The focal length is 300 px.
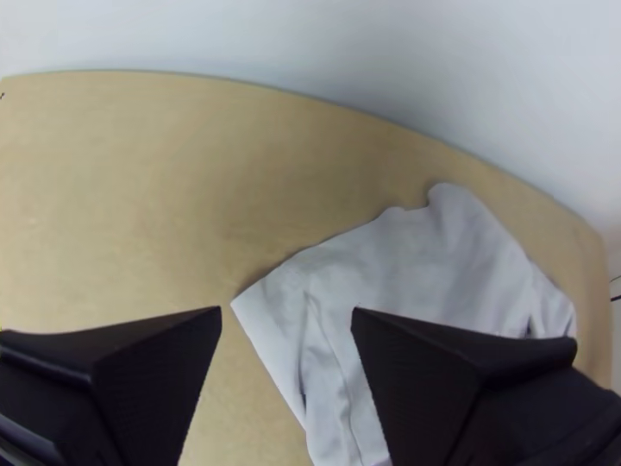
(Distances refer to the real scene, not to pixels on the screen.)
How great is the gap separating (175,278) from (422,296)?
0.549ft

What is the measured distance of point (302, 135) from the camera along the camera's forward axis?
0.767 feet

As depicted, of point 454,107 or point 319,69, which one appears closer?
point 319,69

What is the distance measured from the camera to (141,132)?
18.6cm

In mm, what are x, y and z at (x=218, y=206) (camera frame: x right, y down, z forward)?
(-60, -18, 191)

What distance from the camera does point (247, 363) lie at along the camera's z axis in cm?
16.6

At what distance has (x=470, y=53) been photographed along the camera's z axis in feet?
0.692

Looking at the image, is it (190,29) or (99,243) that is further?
(190,29)

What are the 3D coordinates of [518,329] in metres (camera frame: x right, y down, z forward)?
(0.184, 0.082, 0.204)

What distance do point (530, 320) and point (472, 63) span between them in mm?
247

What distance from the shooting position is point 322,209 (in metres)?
0.218

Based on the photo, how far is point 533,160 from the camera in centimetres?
36.4

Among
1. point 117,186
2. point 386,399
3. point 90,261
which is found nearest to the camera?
point 386,399

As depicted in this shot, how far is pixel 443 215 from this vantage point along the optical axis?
0.231 metres

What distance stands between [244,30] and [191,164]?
0.396ft

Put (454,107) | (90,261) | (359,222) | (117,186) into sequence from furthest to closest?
(454,107) → (359,222) → (117,186) → (90,261)

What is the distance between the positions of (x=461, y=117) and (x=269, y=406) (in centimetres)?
34.4

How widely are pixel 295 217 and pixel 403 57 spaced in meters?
0.177

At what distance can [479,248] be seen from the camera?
0.677ft

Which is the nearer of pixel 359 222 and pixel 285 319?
pixel 285 319

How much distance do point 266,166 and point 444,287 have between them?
159mm

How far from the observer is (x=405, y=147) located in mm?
274

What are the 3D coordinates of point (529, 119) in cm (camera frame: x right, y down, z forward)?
(28.0, -14.2, 28.1)
